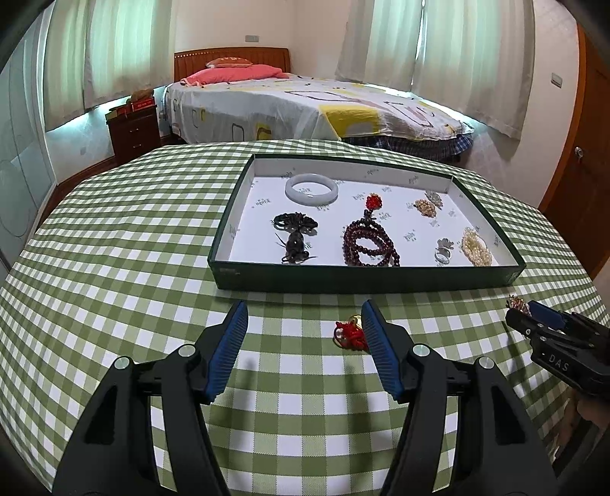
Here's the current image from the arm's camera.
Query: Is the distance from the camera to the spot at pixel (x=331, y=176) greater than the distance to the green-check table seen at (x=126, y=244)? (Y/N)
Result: Y.
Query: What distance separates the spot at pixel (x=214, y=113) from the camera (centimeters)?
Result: 86 centimeters.
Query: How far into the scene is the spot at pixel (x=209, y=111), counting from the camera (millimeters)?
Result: 890 millimeters.
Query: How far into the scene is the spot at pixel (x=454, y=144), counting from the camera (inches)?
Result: 44 inches.
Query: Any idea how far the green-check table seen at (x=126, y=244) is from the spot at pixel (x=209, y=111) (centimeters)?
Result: 95 centimeters.
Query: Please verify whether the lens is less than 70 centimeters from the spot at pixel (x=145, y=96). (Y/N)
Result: N.
